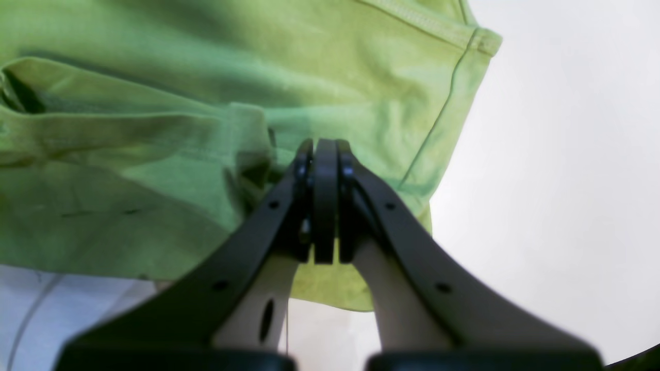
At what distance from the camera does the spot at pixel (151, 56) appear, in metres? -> 0.128 metres.
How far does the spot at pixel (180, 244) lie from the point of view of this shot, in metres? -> 0.145 metres.
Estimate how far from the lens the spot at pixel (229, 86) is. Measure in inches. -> 5.4 inches.
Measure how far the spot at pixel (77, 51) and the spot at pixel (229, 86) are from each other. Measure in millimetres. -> 65 millimetres.
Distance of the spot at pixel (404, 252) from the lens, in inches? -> 2.6 inches.
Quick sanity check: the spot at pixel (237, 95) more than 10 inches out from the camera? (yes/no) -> No.
